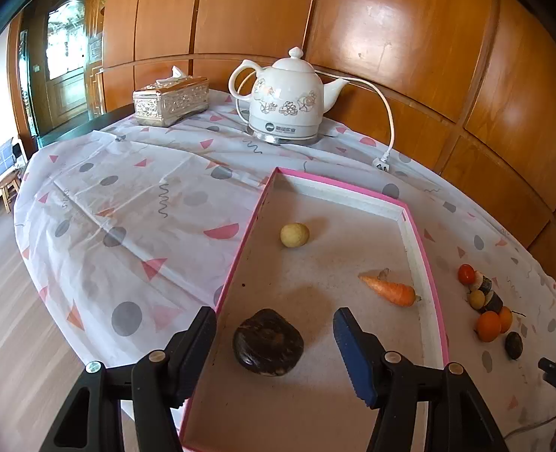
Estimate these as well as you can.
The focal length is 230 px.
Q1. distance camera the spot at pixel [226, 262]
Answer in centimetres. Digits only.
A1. 20.8

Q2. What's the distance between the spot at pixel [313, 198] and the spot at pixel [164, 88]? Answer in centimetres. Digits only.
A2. 41.9

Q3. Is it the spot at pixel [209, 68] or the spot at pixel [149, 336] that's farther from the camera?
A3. spot at pixel [209, 68]

